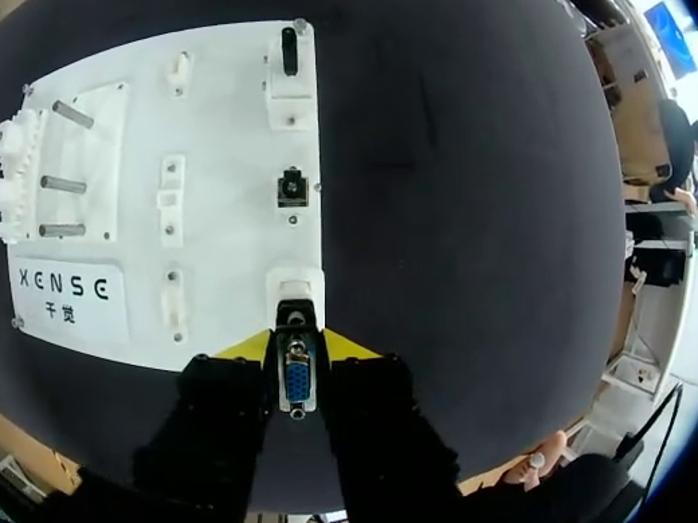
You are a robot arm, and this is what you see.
**What is the distance between the camera and the surface at (x=345, y=0), in mm?**
Around 162 millimetres.

**Measure how far the surface at (x=116, y=255) and the surface at (x=281, y=180) are from each other. Give it in mm.**
Around 127 millimetres.

**Where along the depth axis is the surface at (x=116, y=255), counting from the camera, in mm?**
Around 145 millimetres.

**Estimate the camera's range to the surface at (x=228, y=176). Give it in mm.**
Around 156 millimetres.

**Tell me if the surface at (x=266, y=16) is beyond 100 millimetres from the camera. Write 1 for yes and 0 for no.**
1

